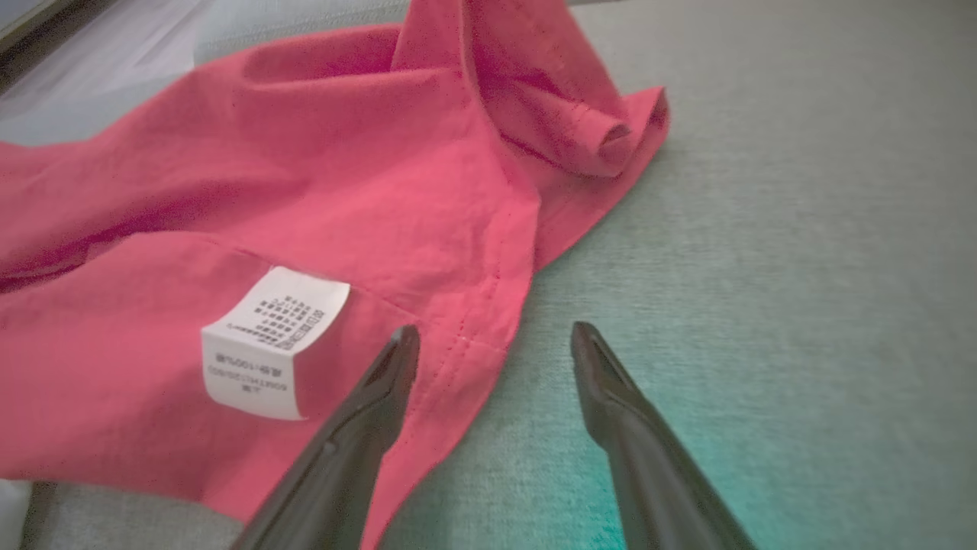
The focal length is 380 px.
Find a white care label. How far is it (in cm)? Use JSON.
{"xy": [272, 340], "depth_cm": 10.0}
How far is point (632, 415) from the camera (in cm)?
7.6
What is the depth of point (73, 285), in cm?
13.3
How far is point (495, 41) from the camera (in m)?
0.132
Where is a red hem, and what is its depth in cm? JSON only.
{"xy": [474, 349], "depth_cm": 11.4}
